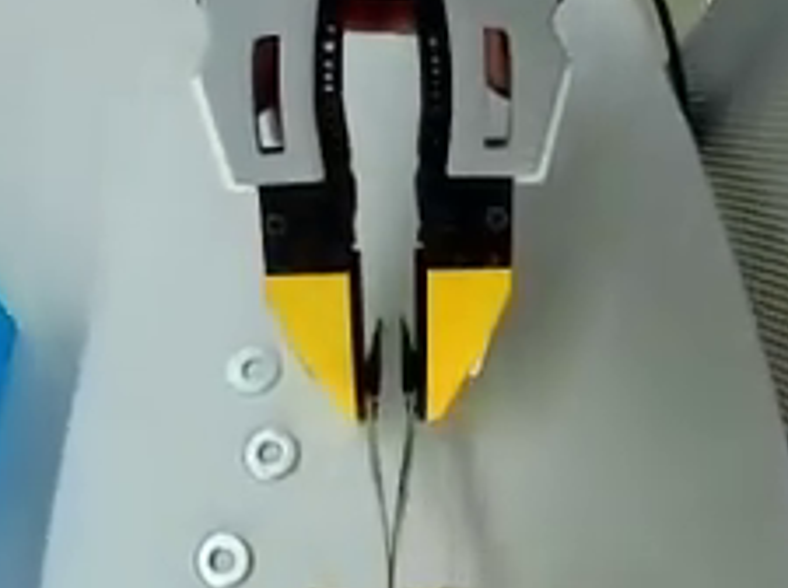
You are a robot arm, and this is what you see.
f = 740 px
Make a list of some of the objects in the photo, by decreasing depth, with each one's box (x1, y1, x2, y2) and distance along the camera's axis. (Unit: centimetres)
metal washer: [228, 346, 280, 396]; 22.1 cm
metal washer: [242, 427, 301, 483]; 20.4 cm

